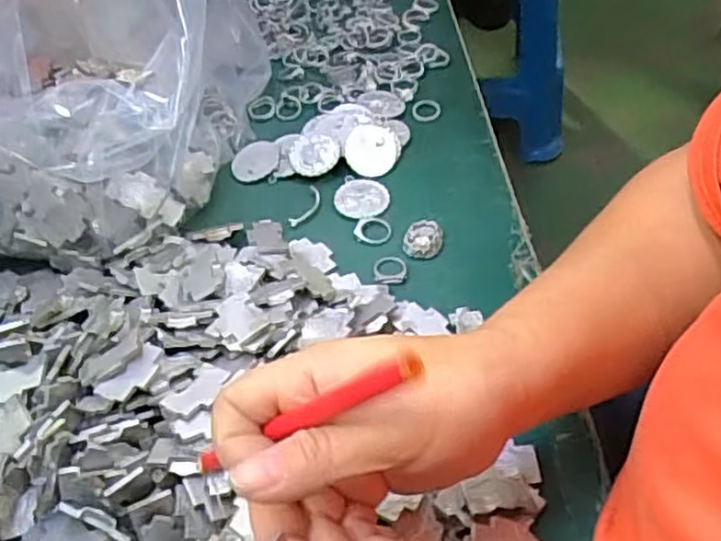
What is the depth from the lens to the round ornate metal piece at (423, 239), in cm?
45.3
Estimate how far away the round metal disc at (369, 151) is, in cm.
50.1
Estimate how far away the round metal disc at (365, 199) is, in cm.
48.0
